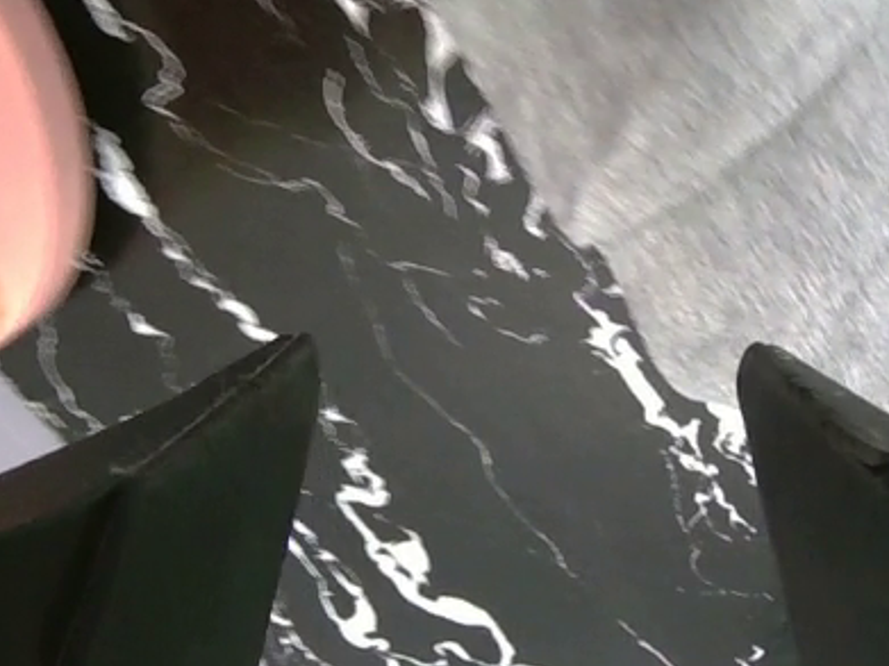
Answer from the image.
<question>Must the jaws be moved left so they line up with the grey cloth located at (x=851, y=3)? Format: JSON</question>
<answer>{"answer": false}</answer>
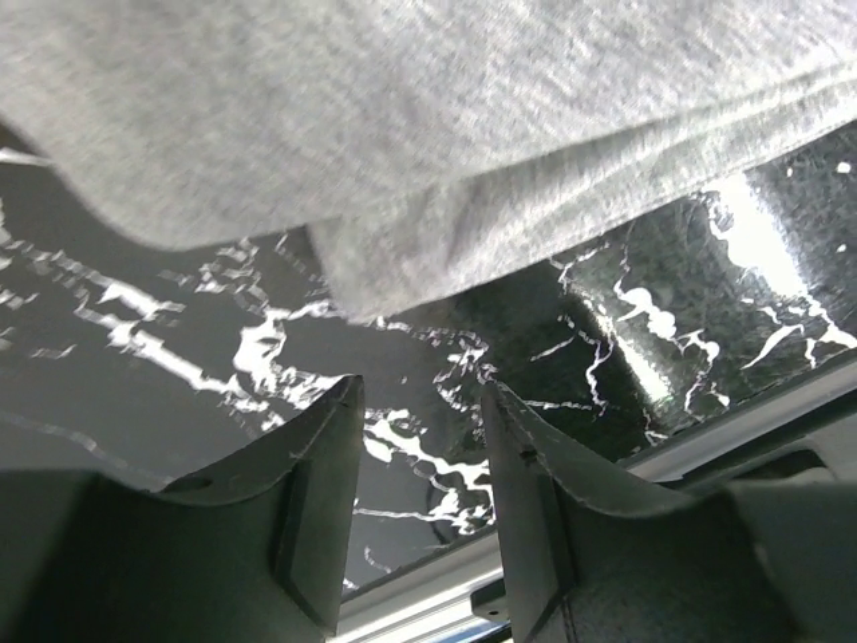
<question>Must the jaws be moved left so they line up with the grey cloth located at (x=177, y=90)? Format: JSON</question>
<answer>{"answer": true}</answer>
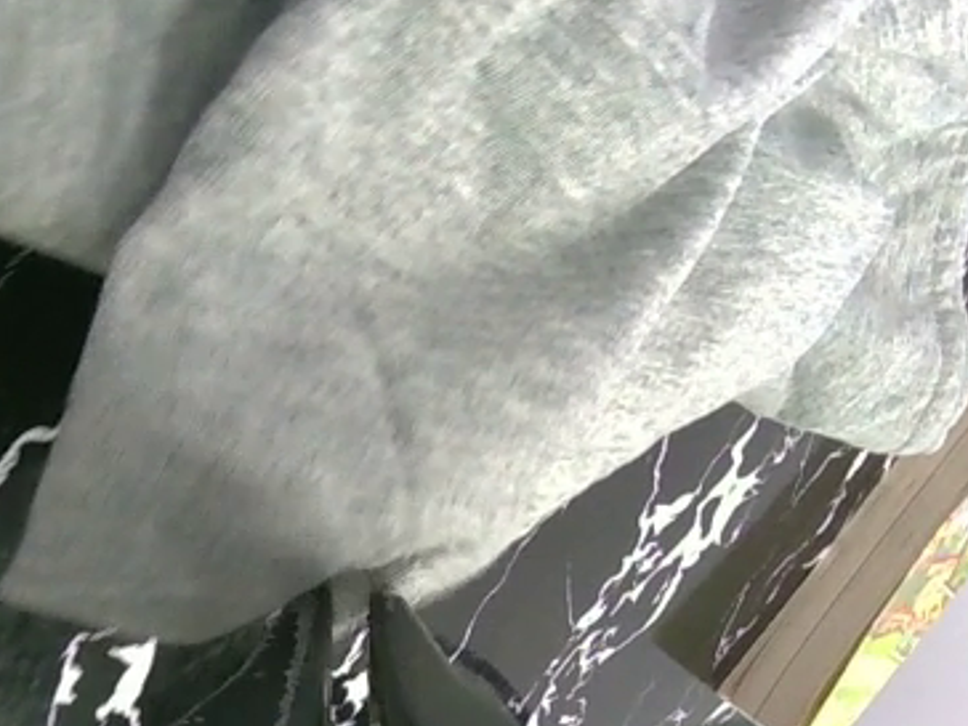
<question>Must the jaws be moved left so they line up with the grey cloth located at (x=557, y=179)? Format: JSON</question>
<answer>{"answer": false}</answer>
